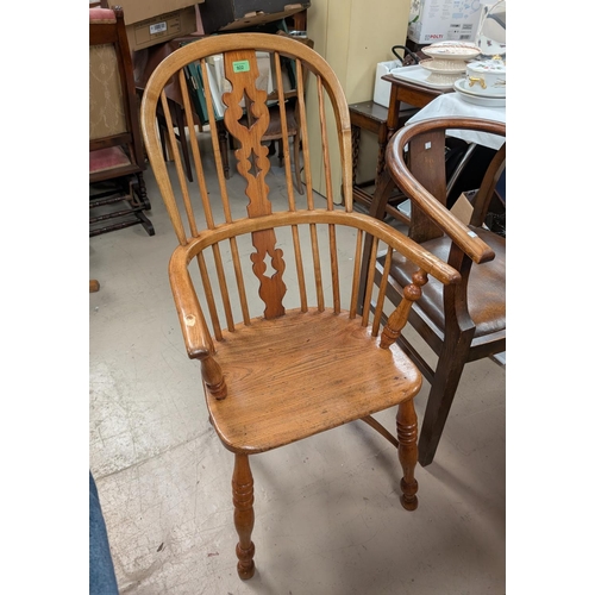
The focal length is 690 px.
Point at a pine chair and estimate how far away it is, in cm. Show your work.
Pixel: (279, 276)
Edges: (226, 38), (250, 576)
Size in the image = sqrt((250 - 226)^2 + (576 - 38)^2) = 539 px
Actual size: about 119.6 cm
Distance from the camera = focal length * actual size / size in the image = 690 * 119.6 / 539 = 153.1 cm
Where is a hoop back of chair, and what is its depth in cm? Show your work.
Pixel: (262, 193)
Edges: (219, 36), (298, 309)
Size in the image = sqrt((298 - 219)^2 + (309 - 36)^2) = 284 px
Actual size: about 65.8 cm
Distance from the camera = focal length * actual size / size in the image = 690 * 65.8 / 284 = 159.9 cm
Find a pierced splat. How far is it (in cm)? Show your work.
Pixel: (254, 173)
Edges: (237, 51), (275, 315)
Size in the image = sqrt((275 - 237)^2 + (315 - 51)^2) = 267 px
Actual size: about 59.3 cm
Distance from the camera = focal length * actual size / size in the image = 690 * 59.3 / 267 = 153.2 cm
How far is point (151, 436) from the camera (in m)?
1.84
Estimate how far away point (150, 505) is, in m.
1.68
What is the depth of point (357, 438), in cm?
185.1
